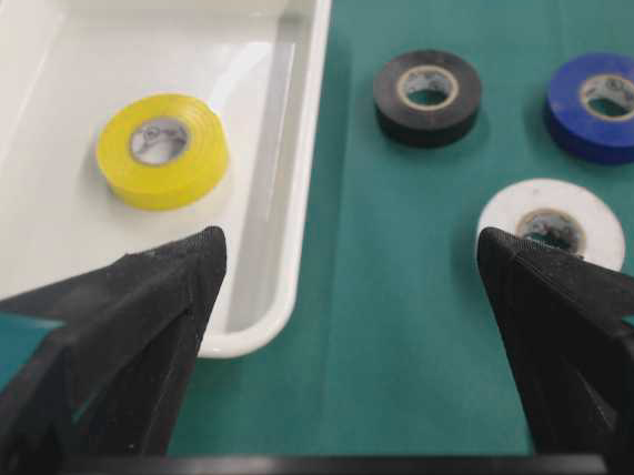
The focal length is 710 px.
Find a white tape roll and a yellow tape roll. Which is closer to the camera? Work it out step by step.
White tape roll: at (556, 213), depth ~ 38.6 cm
Yellow tape roll: at (161, 150), depth ~ 43.5 cm
Depths: 38.6 < 43.5
Closer to the camera: white tape roll
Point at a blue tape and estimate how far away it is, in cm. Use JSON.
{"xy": [595, 138], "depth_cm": 41.2}
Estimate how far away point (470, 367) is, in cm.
35.9
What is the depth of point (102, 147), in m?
0.42
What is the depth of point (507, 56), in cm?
47.5
